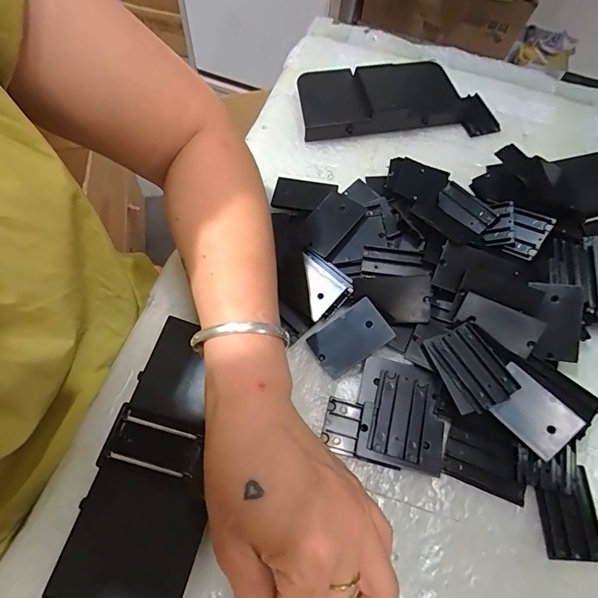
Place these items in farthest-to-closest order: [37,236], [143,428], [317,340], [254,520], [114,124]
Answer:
[317,340] > [143,428] > [114,124] > [37,236] > [254,520]

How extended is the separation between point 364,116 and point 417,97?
0.062 meters

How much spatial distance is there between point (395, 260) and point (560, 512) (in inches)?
7.73

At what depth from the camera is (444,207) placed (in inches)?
13.42

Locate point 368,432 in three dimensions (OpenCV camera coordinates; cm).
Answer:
(4.6, 8.9, 26.6)

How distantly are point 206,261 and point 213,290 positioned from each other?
2.0cm

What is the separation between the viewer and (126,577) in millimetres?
217

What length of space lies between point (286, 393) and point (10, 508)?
21.0 cm

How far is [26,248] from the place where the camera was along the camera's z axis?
0.192m

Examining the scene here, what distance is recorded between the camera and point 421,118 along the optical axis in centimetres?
41.0

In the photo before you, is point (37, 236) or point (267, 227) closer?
point (37, 236)

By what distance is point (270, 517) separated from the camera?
16.6 centimetres

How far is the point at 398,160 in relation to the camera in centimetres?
37.3

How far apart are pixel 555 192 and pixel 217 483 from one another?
0.336 meters

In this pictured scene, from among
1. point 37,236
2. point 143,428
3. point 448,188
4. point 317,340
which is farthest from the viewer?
point 448,188

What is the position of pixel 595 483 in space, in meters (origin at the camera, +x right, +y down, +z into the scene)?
(0.198, 0.123, 0.268)

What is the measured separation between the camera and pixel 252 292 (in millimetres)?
224

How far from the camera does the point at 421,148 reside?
40.8cm

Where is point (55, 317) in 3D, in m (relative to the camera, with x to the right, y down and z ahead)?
(-0.136, 0.010, 0.224)

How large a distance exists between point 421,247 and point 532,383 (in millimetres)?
125

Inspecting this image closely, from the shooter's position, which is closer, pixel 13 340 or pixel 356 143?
pixel 13 340

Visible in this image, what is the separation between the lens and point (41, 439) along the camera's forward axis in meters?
0.290

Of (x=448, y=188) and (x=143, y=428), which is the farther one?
(x=448, y=188)
